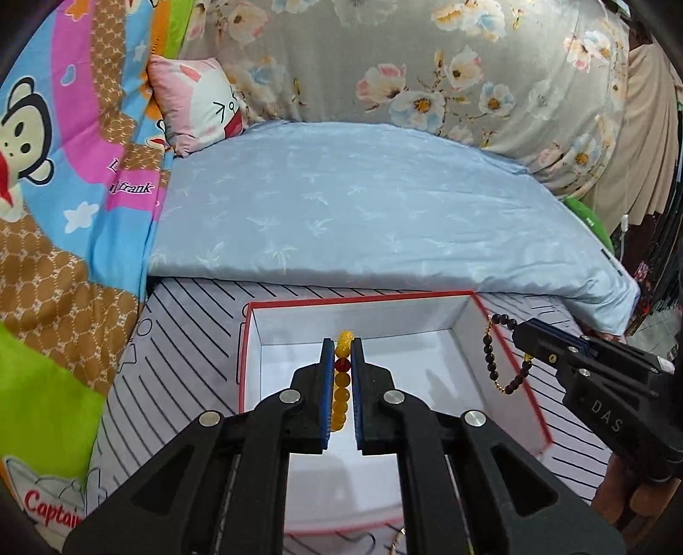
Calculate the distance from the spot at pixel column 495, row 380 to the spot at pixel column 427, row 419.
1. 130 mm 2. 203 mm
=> 2
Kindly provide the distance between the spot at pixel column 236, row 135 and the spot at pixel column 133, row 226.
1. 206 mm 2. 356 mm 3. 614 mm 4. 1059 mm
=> 3
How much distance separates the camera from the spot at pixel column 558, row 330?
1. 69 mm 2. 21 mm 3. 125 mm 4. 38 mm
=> 3
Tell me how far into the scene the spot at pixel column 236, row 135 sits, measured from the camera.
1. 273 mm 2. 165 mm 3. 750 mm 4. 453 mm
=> 3
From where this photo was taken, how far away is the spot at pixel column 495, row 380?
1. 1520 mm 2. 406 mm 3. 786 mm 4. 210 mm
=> 4
